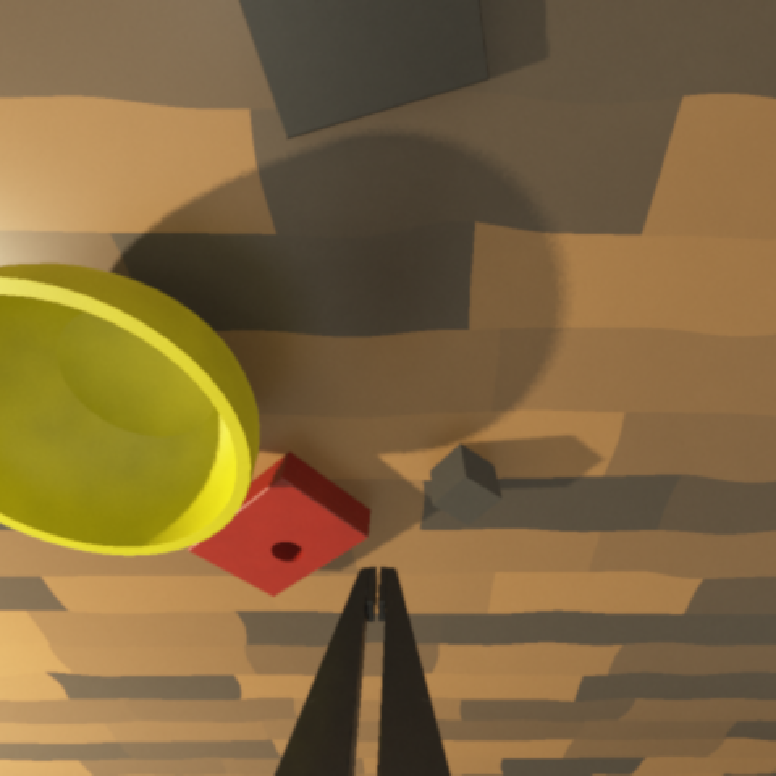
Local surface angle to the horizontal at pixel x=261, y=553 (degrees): 0
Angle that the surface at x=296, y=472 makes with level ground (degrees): 90
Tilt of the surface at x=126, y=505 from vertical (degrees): 17
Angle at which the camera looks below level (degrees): 57
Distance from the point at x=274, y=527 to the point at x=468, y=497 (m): 0.09
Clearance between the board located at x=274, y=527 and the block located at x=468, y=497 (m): 0.04
